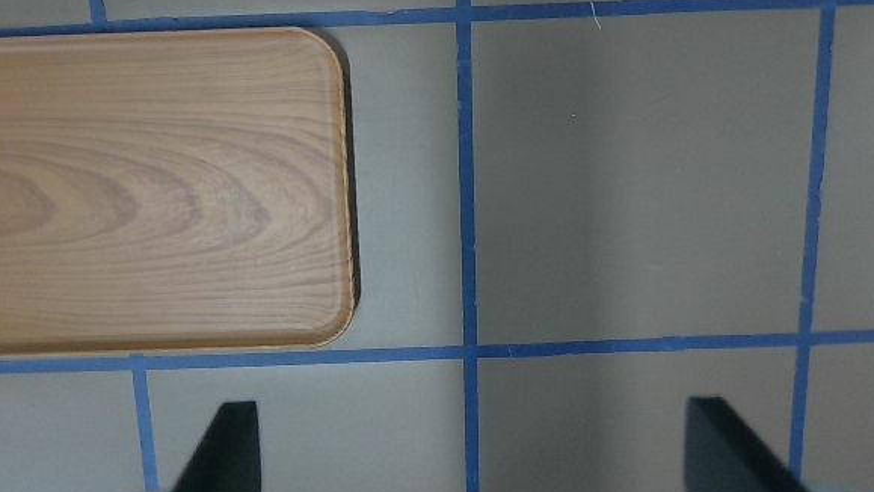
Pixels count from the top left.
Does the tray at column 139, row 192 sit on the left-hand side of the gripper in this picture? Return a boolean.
True

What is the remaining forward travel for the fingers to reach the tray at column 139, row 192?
0.324 m.

